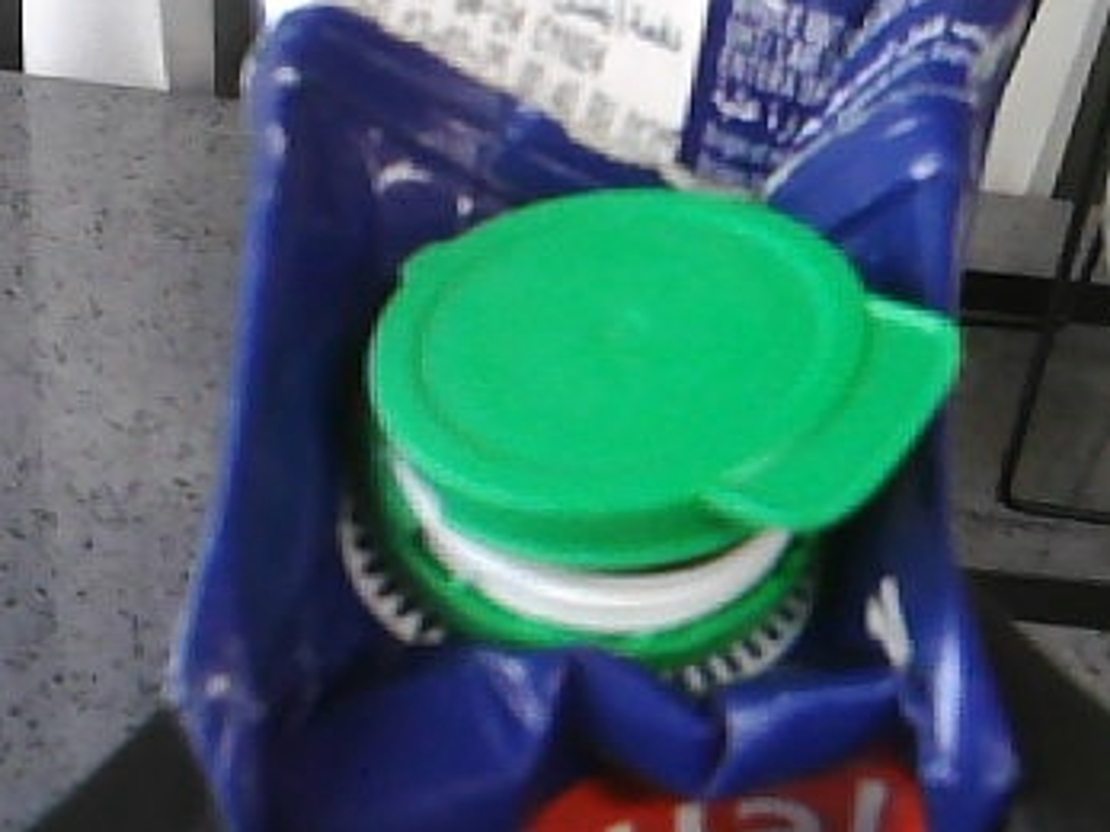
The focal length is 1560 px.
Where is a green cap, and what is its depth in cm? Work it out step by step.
Position in the image: (628, 379)
Edges: (369, 379), (951, 379)
Apparent size = 951 − 369 = 582 px
Actual size ≈ 3.2 cm
Distance = focal length × actual size ÷ apparent size = 1560 × 3.2 ÷ 582 = 8.6 cm
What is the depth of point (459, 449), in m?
0.08
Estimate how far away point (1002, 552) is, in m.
0.37
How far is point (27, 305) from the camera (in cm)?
40.0
